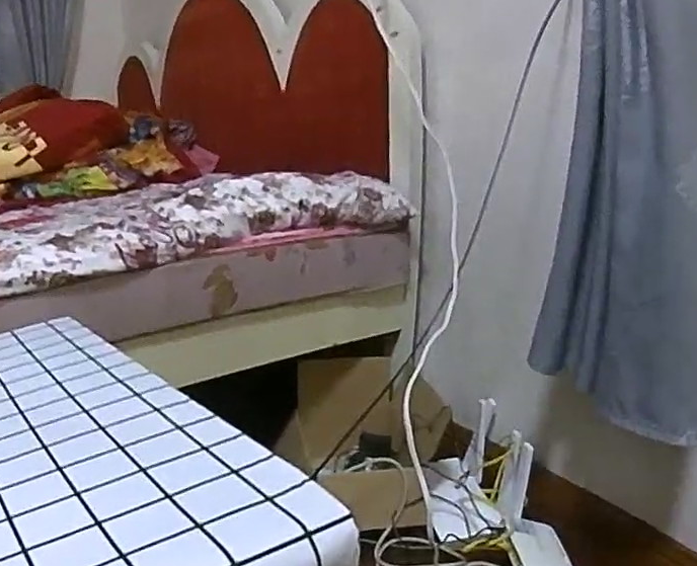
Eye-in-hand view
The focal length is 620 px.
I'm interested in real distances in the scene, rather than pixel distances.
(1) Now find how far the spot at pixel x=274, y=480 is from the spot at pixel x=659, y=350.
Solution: Roughly 58.3 centimetres.
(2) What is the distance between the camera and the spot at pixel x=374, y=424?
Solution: Roughly 122.1 centimetres.
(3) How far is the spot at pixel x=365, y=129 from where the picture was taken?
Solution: Roughly 125.5 centimetres.
